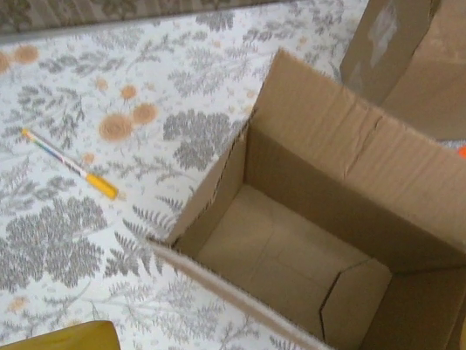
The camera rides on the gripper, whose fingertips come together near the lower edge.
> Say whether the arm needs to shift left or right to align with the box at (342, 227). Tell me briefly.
Right, as far as I can tell.
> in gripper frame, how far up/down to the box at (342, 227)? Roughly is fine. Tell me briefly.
You'd move 12cm down.
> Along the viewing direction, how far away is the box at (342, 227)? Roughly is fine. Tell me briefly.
Close to 40cm.
